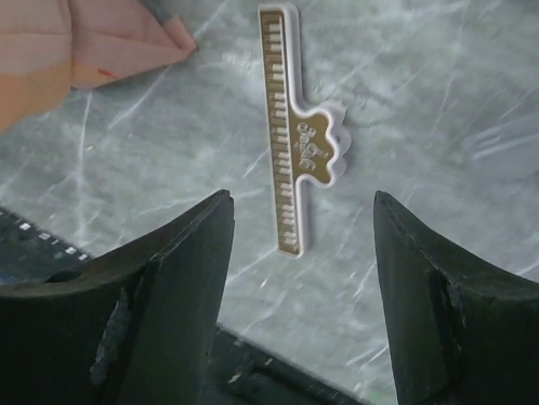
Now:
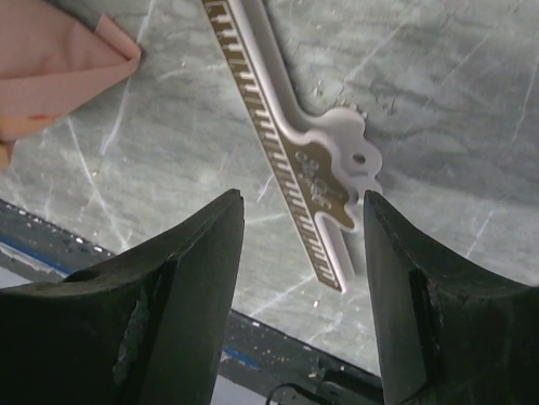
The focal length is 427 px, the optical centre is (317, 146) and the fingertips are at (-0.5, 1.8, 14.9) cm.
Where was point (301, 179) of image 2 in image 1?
[295, 148]
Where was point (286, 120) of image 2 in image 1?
[296, 102]
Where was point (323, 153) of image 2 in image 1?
[322, 121]
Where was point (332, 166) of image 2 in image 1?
[327, 131]
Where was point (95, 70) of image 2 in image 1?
[161, 47]
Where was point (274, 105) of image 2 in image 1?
[292, 89]
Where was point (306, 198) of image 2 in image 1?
[294, 164]
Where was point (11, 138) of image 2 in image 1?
[76, 85]
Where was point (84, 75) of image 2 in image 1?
[153, 48]
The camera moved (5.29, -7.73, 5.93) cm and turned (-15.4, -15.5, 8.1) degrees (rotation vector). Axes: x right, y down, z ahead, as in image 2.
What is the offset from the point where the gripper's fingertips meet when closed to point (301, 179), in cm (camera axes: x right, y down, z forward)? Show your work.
In image 1: (295, 148)
Lens distortion: small
With the camera's turn undone = (295, 148) rotated by (15.4, 15.5, -8.1) degrees = (406, 24)
Disparity in y = 24 - 179 = -155 px
Pixels from centre = 24 - 146 = -122 px
Depth = (focal length * move down - pixels from centre * move ahead) / disparity = (427 * (-7.73) - (-122) * 5.93) / (-155) = (-3300.71 - (-723.46)) / (-155) = -2577.25 / (-155) = 16.6 cm
Right of the camera = (x - centre x) * depth / focal length = (301 - 317) * 16.6 / 427 = -0.6 cm
Down from the camera = (y - centre y) * depth / focal length = (179 - 146) * 16.6 / 427 = 1.3 cm
Offset = (right, down, depth) - fingertips = (-0.6, 1.3, 16.6) - (-0.5, 1.8, 14.9) = (-0.1, -0.5, 1.7) cm
Between the fingers? maybe
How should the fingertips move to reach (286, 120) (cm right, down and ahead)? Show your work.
In image 1: (296, 102)
Lens distortion: small
With the camera's turn undone = (296, 102) rotated by (15.4, 15.5, -8.1) degrees = (401, -28)
Disparity in y = -28 - 120 = -148 px
Pixels from centre = -28 - 146 = -174 px
Depth = (focal length * move down - pixels from centre * move ahead) / disparity = (427 * (-7.73) - (-174) * 5.93) / (-148) = (-3300.71 - (-1031.82)) / (-148) = -2268.89 / (-148) = 15.3 cm
Right of the camera = (x - centre x) * depth / focal length = (286 - 317) * 15.3 / 427 = -1.1 cm
Down from the camera = (y - centre y) * depth / focal length = (120 - 146) * 15.3 / 427 = -0.9 cm
Offset = (right, down, depth) - fingertips = (-1.1, -0.9, 15.3) - (-0.5, 1.8, 14.9) = (-0.6, -2.7, 0.4) cm
Between the fingers? no
